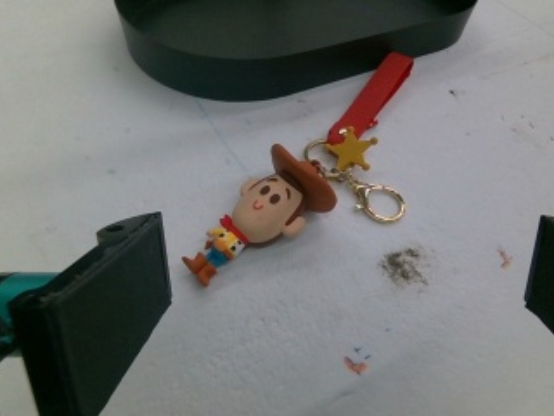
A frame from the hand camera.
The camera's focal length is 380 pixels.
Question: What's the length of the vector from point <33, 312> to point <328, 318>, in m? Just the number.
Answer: 0.122

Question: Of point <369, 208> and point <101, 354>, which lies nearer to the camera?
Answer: point <101, 354>

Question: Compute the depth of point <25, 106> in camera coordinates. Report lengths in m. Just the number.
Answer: 0.224

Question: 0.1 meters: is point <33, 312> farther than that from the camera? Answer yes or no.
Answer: No

